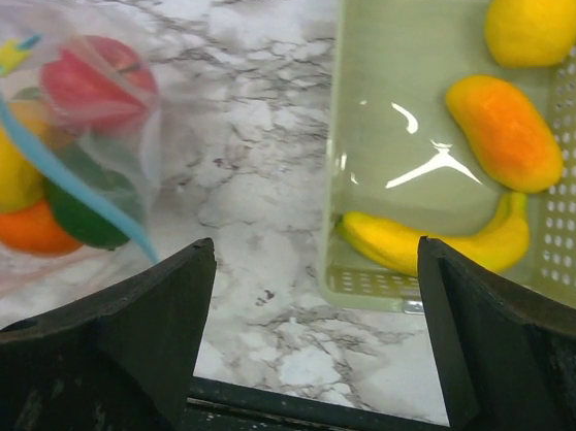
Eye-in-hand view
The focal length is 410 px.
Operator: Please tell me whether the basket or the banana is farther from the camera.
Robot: The basket
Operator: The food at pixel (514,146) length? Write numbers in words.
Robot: Four inches
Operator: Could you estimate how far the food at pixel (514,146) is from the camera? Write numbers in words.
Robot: Thirteen inches
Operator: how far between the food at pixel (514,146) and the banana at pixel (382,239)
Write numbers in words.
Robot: Five inches
